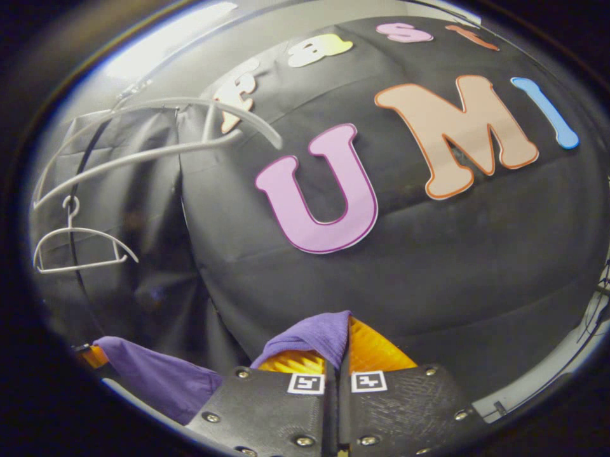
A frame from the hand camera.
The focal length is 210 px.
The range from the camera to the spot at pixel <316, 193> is 0.478 metres.
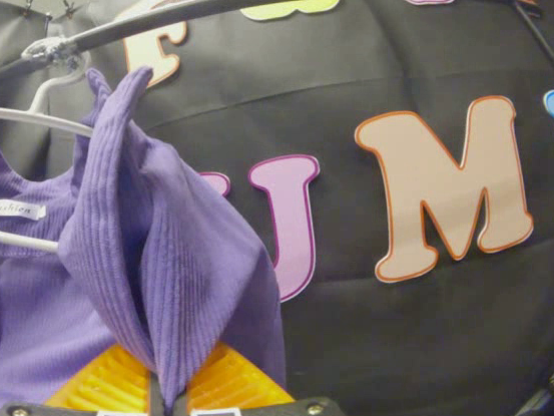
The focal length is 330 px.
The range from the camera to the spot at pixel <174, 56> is 0.633 metres.
